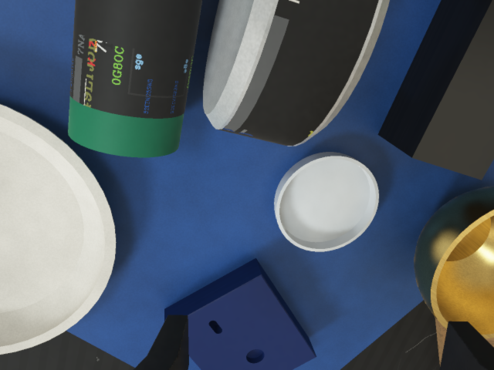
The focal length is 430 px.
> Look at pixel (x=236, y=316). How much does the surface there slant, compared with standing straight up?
90 deg
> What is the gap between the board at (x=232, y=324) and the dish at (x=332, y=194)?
0.02 meters
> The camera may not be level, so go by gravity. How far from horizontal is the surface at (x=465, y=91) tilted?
0 deg
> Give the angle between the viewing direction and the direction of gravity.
26 deg
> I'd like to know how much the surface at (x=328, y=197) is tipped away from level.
0 deg
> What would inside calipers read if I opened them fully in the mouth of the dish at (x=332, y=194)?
0.05 meters
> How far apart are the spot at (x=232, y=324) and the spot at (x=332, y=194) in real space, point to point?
0.09 meters
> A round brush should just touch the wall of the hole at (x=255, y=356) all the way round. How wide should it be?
0.01 meters
